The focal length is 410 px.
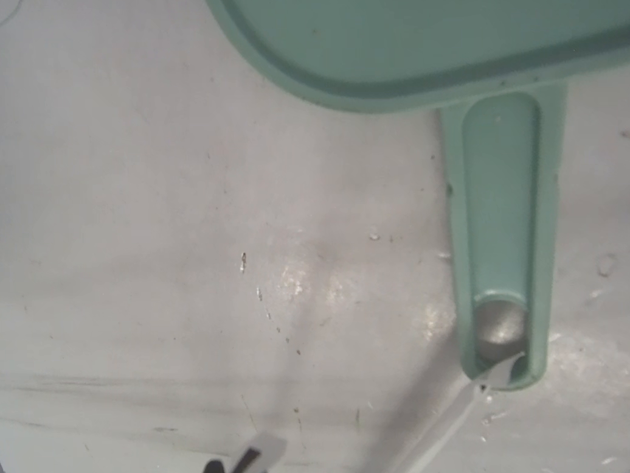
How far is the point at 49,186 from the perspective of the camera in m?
0.14

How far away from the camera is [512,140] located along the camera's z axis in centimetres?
9.9

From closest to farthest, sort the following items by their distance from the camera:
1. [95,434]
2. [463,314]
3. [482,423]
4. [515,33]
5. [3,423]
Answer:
[515,33] → [463,314] → [482,423] → [95,434] → [3,423]

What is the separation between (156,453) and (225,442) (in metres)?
0.05

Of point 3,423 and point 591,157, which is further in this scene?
point 3,423

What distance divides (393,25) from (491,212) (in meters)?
0.05

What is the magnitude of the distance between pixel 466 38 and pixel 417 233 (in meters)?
0.05

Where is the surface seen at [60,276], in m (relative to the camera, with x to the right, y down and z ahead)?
(-0.112, 0.016, 0.163)

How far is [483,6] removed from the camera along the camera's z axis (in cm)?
8.8

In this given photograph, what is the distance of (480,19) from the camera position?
8.9 centimetres

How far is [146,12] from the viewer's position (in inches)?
4.14

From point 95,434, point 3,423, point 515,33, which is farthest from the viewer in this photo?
point 3,423

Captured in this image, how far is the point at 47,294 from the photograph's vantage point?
171mm

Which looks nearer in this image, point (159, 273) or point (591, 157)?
point (591, 157)

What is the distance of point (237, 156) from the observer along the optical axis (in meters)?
0.12

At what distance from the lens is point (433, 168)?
11.0cm

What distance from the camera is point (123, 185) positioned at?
0.13 metres

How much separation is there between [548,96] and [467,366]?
0.230 ft

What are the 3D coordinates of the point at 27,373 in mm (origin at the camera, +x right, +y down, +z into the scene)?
(-166, 74, 208)

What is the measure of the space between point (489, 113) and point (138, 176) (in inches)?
3.98

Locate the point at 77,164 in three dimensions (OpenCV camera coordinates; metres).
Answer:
(-0.084, -0.024, 0.133)

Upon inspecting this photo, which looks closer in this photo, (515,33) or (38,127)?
(515,33)

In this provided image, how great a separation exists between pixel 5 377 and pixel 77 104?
190 mm
